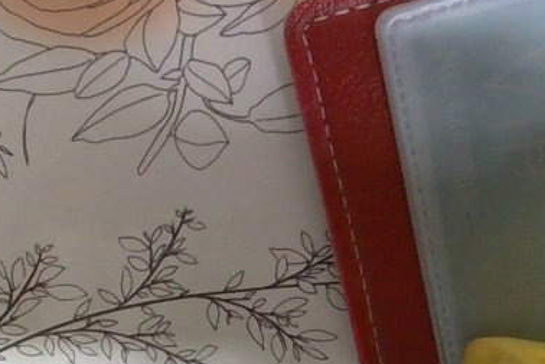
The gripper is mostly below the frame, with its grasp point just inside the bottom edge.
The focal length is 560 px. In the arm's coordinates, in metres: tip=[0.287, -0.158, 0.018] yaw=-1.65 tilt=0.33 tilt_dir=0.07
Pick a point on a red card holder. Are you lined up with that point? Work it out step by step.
Red card holder: pixel (333, 52)
Spot straight below the gripper: (227, 343)
Offset right in the image ≈ 0.017 m
Offset up in the image ≈ 0.051 m
Image right, in the arm's axes = (cos(yaw), sin(yaw)) = (cos(-1.65), sin(-1.65)) = (-0.079, -0.997)
Image up, in the arm's axes = (-sin(yaw), cos(yaw)) = (0.997, -0.079)
Move = offset right × image right + offset up × image up = 0.017 × (-0.079, -0.997) + 0.051 × (0.997, -0.079) = (0.050, -0.021) m
Goal = tip + move = (0.287, -0.158) + (0.050, -0.021) = (0.337, -0.179) m
Distance to move = √(0.050² + (-0.021)²) = 0.054 m
Lined up (within 0.02 m)? 0.054 ≥ 0.02, so no
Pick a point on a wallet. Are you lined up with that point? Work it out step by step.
Wallet: pixel (485, 96)
Spot straight below the gripper: (227, 343)
Offset right in the image ≈ 0.040 m
Offset up in the image ≈ 0.043 m
Image right, in the arm's axes = (cos(yaw), sin(yaw)) = (cos(-1.65), sin(-1.65)) = (-0.079, -0.997)
Image up, in the arm's axes = (-sin(yaw), cos(yaw)) = (0.997, -0.079)
Move = offset right × image right + offset up × image up = 0.040 × (-0.079, -0.997) + 0.043 × (0.997, -0.079) = (0.040, -0.043) m
Goal = tip + move = (0.287, -0.158) + (0.040, -0.043) = (0.327, -0.201) m
Distance to move = √(0.040² + (-0.043)²) = 0.059 m
Lined up (within 0.02 m)? 0.059 ≥ 0.02, so no
